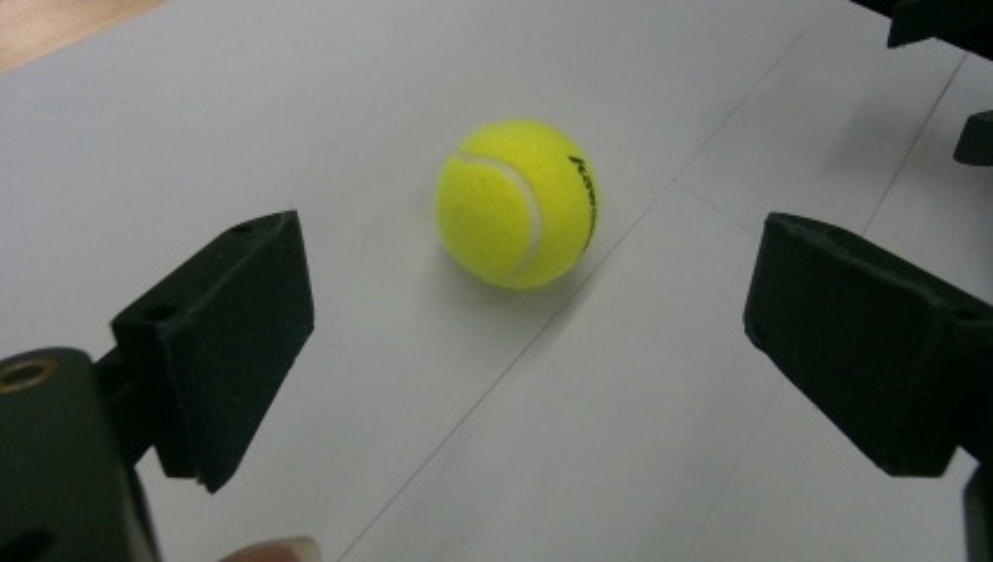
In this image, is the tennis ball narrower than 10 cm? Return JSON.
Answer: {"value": true}
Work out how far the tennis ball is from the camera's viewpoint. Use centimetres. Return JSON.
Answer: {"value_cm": 17.7}
